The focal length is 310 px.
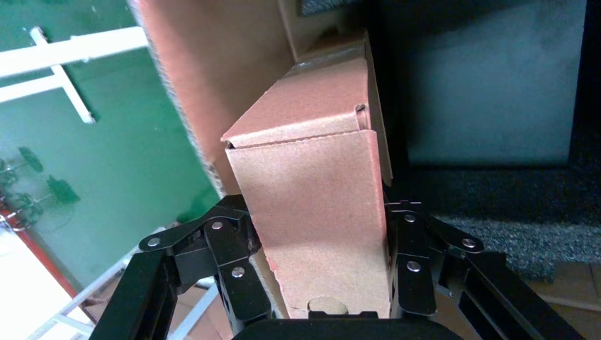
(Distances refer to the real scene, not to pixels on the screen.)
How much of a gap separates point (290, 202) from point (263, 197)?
0.038 ft

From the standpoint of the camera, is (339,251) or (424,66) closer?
(339,251)

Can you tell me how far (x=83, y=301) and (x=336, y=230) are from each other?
5.055 ft

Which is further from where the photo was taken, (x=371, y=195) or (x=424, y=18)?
(x=424, y=18)

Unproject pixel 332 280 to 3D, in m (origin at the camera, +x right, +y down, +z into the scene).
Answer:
(0.014, 0.048, 0.138)

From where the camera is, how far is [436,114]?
0.340 m

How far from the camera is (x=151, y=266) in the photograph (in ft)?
0.324

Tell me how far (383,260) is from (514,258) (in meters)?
0.220

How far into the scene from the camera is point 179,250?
0.113m

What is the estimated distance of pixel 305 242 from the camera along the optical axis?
13.2 cm

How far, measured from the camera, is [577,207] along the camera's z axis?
25.7cm

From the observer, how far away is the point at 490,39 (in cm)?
28.3

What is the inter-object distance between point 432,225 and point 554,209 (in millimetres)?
213

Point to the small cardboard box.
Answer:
[312,184]

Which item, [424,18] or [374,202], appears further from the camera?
[424,18]

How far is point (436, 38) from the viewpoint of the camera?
30.0 cm

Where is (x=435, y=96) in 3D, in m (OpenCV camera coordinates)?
(0.144, -0.083, 0.331)

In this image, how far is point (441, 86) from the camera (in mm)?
323
